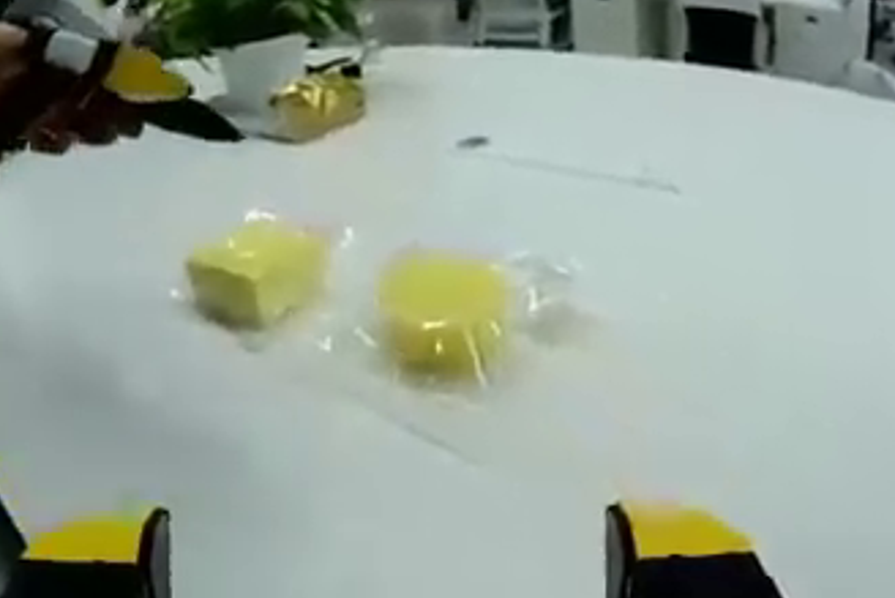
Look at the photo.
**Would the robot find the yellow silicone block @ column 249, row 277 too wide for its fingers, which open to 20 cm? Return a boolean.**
false

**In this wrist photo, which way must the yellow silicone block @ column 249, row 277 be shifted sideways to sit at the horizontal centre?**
right

